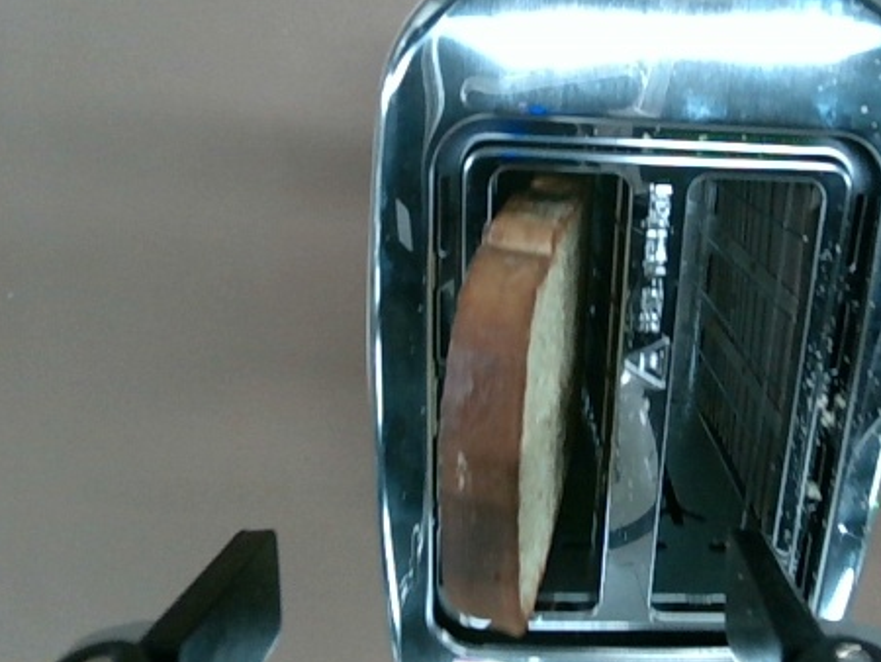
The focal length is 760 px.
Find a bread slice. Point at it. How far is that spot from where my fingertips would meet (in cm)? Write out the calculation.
Where the fingertips would meet: pixel (505, 546), depth ≈ 16.4 cm
Bread slice: pixel (506, 396), depth ≈ 16.3 cm
Forward = object depth − fingertip depth = 16.3 − 16.4 = -0.1 cm
Right of the fingertips ≈ 0.0 cm
Down from the fingertips ≈ -3.3 cm
Straight-line distance = √(forward² + right² + down²) = √((-0.1)² + 0.0² + (-3.3)²) = 3.3 cm
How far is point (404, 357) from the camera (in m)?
0.21
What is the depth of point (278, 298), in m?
0.39
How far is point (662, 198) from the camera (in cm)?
19.9
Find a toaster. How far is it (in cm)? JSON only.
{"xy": [656, 308], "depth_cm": 20.7}
